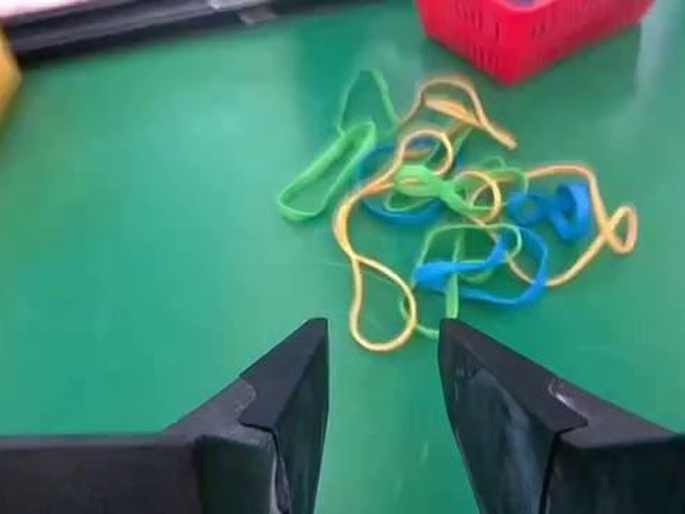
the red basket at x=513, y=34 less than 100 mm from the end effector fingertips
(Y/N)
N.
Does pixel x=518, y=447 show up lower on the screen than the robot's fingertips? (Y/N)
Y.
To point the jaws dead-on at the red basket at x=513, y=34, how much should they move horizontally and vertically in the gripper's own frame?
Right 85 mm, then up 87 mm.
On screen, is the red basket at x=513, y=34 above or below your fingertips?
Above.
